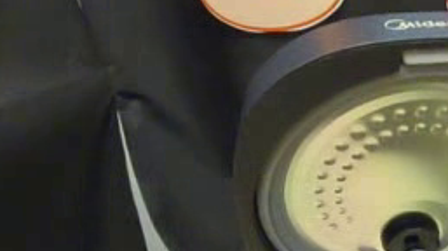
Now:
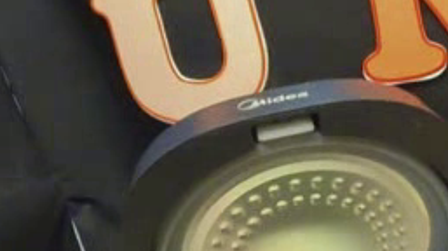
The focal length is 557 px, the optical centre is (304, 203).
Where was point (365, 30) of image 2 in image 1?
out of view
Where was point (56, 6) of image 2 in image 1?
out of view
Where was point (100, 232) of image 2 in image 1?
[145, 130]
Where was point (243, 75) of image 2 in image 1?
out of view
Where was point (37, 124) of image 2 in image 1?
[94, 21]
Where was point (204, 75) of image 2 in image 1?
out of view
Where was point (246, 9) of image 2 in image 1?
out of view
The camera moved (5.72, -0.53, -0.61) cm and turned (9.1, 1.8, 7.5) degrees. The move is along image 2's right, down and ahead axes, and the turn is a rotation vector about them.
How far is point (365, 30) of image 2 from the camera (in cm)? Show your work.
In image 1: out of view, so can't triangulate
Depth by eye ≈ 74.0 cm
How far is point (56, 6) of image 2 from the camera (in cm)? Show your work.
In image 1: out of view, so can't triangulate
Depth by eye ≈ 95.7 cm
